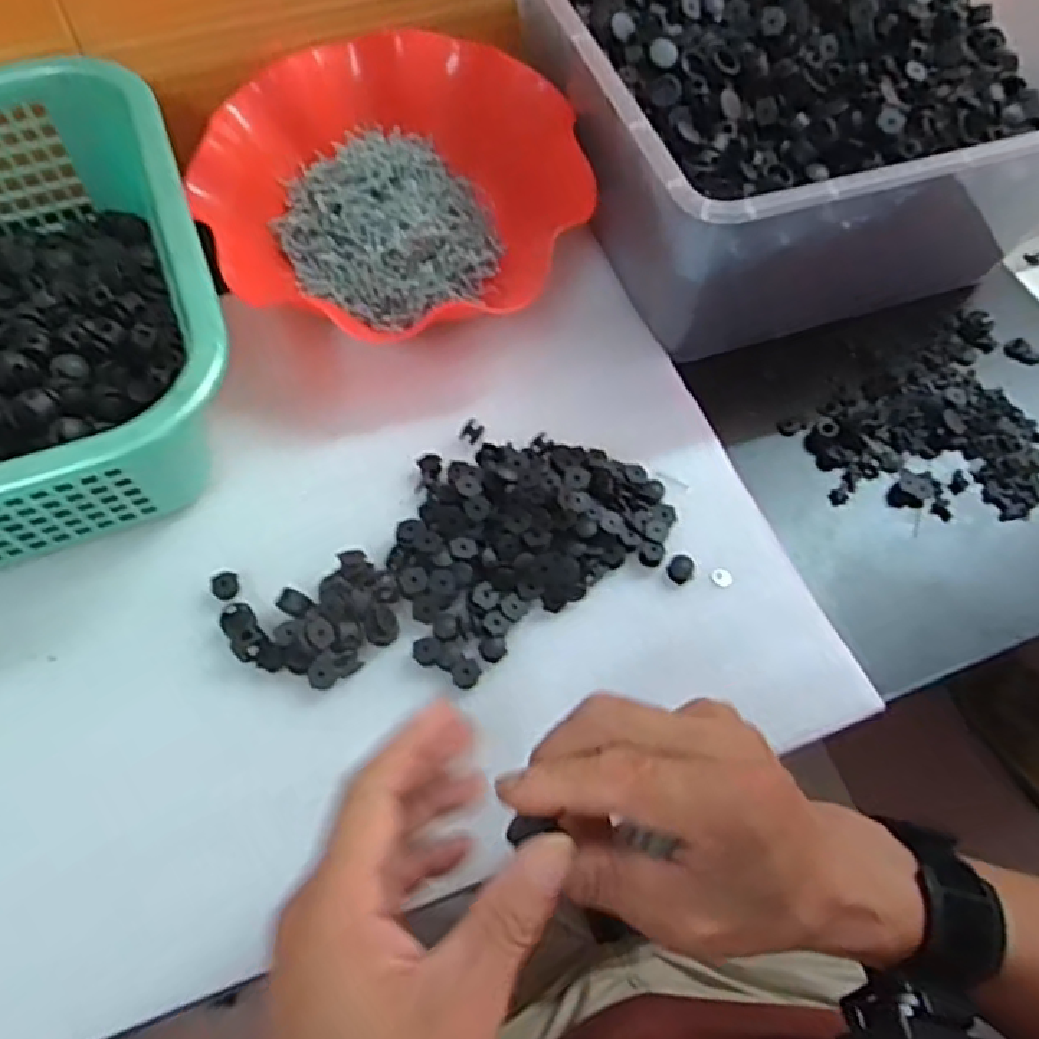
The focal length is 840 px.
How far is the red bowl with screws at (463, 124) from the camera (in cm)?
51.8
